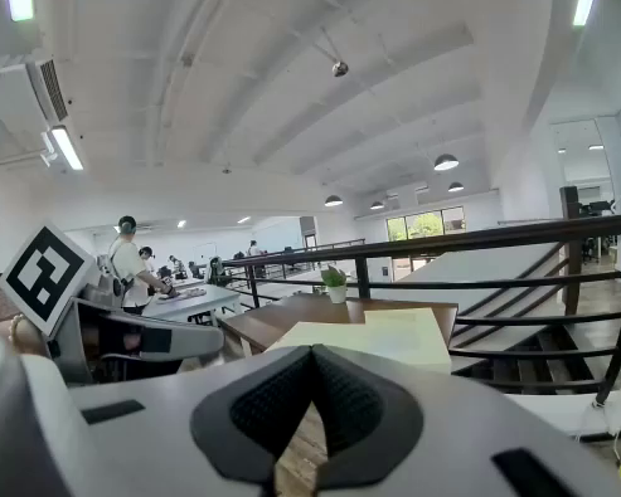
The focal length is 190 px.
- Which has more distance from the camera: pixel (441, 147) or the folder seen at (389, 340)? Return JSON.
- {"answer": "pixel (441, 147)"}
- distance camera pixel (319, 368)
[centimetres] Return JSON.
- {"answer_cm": 9}
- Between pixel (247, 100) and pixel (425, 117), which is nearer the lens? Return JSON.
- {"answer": "pixel (247, 100)"}
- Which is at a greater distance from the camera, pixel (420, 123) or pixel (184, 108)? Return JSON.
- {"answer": "pixel (420, 123)"}
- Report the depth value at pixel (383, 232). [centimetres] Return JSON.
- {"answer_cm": 665}
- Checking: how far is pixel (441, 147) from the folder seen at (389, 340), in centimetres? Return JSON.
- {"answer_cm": 568}
